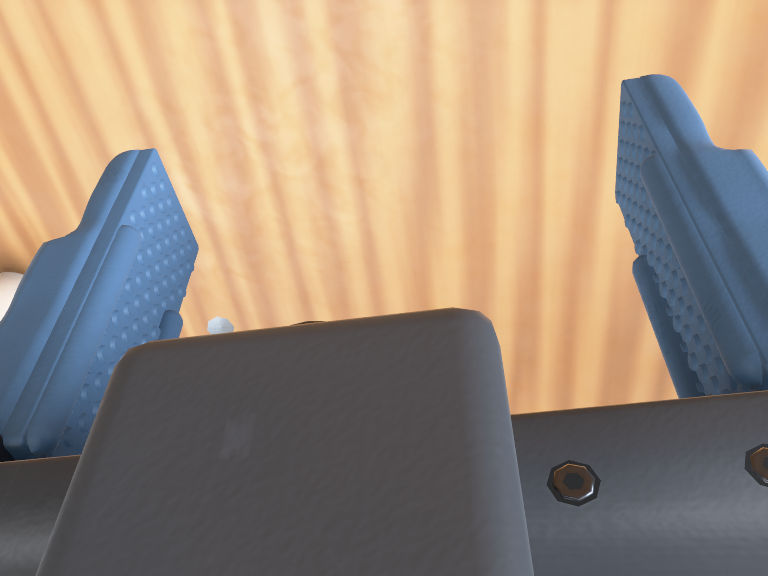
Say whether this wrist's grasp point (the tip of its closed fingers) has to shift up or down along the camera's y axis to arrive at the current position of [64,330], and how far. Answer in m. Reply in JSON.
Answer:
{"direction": "down", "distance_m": 0.032}

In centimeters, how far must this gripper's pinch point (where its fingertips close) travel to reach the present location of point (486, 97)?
37.5

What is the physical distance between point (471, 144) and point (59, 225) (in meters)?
0.42

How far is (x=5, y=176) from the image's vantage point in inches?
26.93

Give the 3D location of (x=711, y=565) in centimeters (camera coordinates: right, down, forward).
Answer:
(2.7, 2.3, 6.0)

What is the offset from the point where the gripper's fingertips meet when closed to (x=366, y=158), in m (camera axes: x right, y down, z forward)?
(-0.015, -0.076, 0.412)

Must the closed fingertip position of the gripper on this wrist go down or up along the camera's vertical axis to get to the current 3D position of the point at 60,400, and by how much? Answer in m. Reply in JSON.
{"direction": "down", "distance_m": 0.041}

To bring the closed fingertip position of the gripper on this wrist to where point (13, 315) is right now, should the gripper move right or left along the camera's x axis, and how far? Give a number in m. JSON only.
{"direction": "left", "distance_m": 0.061}

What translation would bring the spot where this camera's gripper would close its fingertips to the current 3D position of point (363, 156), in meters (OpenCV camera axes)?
(-0.017, -0.078, 0.412)

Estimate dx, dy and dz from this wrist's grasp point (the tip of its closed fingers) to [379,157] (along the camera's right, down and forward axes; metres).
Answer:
(-0.005, -0.076, 0.409)

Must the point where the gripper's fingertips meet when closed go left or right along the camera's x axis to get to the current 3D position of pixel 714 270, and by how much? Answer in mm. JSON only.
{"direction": "right", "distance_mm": 44}

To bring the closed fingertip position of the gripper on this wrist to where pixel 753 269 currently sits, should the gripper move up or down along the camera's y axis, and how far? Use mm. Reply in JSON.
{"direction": "down", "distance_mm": 23}

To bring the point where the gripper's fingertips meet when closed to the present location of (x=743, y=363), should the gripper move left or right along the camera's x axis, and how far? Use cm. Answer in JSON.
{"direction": "right", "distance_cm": 4.2}

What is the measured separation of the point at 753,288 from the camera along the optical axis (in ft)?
0.31

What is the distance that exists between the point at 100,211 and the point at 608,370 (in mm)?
595

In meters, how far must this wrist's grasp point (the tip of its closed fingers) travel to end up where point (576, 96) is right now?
0.37

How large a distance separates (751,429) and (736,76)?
454 mm

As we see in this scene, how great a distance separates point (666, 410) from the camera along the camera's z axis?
0.236ft

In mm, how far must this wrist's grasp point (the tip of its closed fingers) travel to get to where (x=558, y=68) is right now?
365

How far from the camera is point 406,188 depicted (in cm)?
57.9
